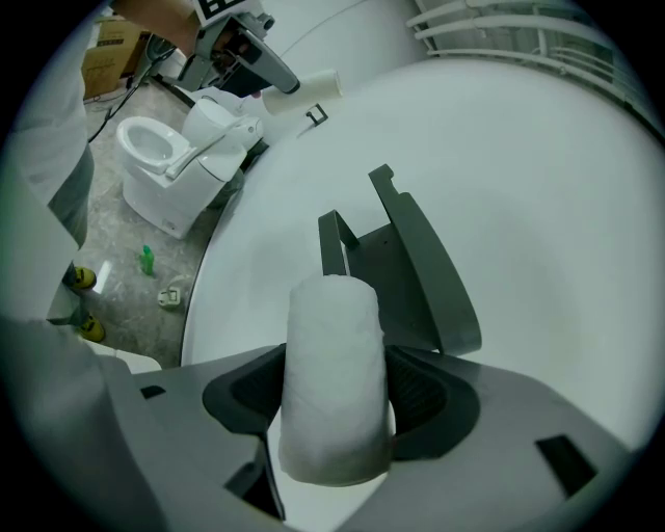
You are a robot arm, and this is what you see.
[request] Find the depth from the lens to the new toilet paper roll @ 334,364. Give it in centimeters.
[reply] 7 cm.
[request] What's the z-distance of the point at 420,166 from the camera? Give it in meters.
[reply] Depth: 0.23 m.
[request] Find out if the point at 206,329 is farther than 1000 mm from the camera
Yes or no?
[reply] No
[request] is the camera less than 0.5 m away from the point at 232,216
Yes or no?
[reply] No
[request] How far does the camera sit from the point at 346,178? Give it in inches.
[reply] Around 13 in.
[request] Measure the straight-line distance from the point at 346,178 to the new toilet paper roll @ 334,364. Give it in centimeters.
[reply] I'd say 36 cm.
